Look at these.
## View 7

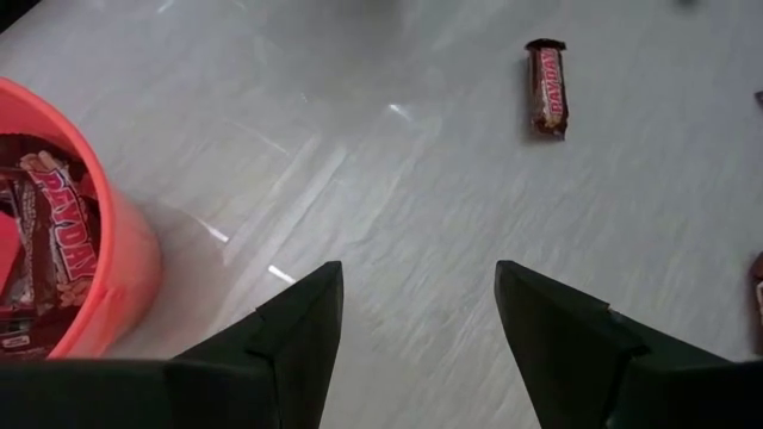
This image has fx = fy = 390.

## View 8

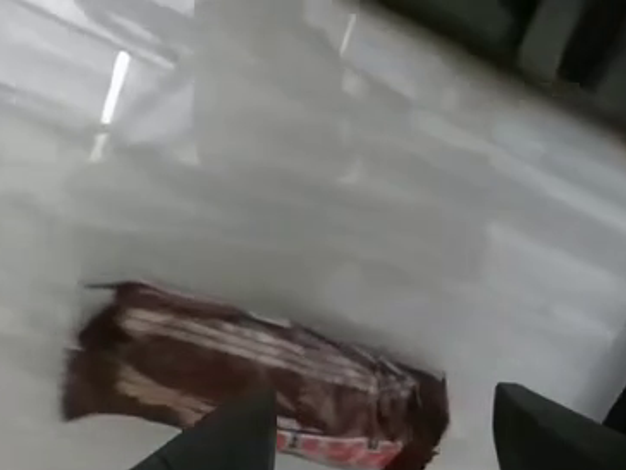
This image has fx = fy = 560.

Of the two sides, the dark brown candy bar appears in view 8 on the left.
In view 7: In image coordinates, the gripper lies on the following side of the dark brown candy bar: left.
